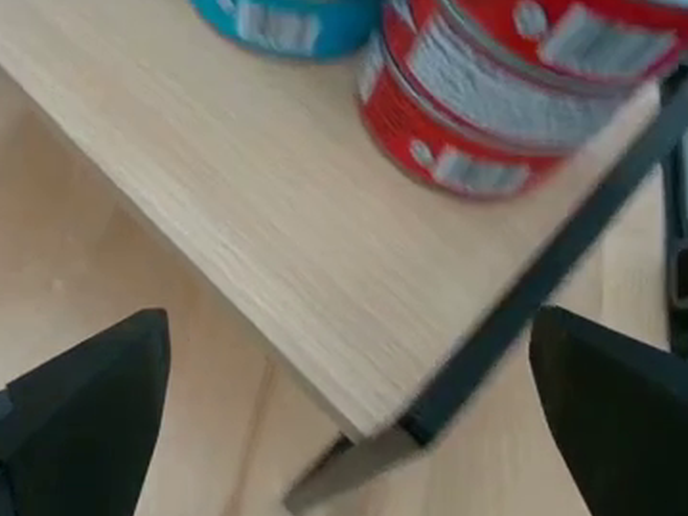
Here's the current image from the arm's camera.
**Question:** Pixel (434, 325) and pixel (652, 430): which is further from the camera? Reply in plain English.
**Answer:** Pixel (434, 325) is the more distant one.

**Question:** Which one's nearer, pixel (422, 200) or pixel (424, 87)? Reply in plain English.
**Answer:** Pixel (424, 87) is in front.

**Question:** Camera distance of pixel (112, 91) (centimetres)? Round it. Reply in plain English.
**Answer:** About 21 centimetres.

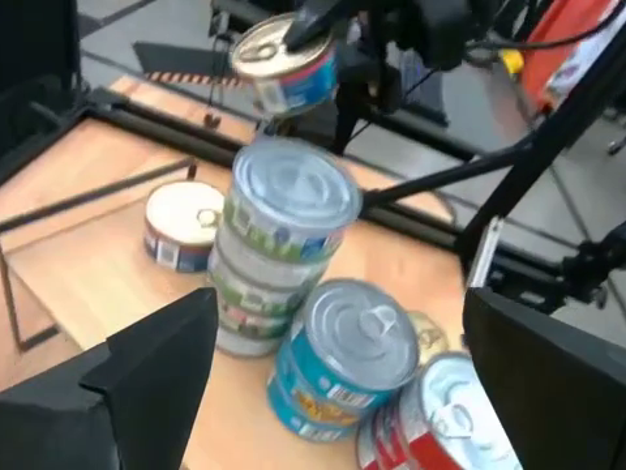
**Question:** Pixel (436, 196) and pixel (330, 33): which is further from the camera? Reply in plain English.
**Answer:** Pixel (436, 196) is the more distant one.

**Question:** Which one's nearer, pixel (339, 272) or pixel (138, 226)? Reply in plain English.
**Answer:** Pixel (138, 226) is in front.

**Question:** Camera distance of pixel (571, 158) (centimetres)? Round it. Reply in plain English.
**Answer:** About 398 centimetres.

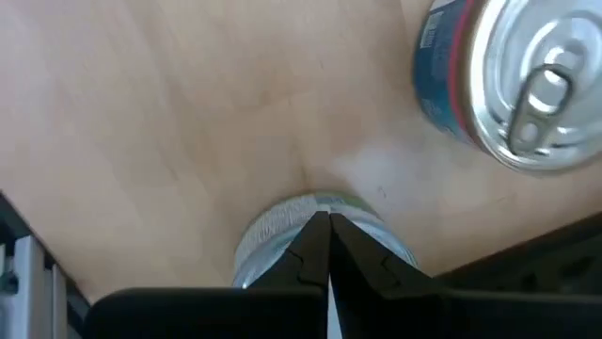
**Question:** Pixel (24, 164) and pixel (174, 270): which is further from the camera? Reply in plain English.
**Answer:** Pixel (174, 270) is the more distant one.

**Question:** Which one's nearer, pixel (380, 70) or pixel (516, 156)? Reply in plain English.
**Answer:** Pixel (516, 156) is in front.

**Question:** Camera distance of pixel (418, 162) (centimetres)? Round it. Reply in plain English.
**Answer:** About 15 centimetres.

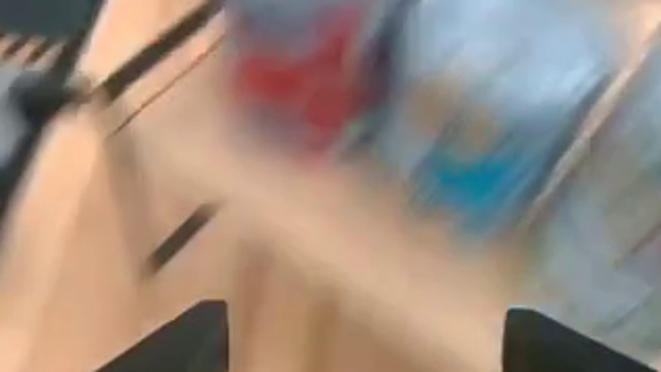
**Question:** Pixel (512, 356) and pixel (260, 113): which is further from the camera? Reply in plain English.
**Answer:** Pixel (260, 113) is the more distant one.

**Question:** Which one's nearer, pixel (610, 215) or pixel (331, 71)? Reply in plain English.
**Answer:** Pixel (610, 215) is in front.

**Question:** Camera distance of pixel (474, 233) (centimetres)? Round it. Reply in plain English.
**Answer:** About 30 centimetres.

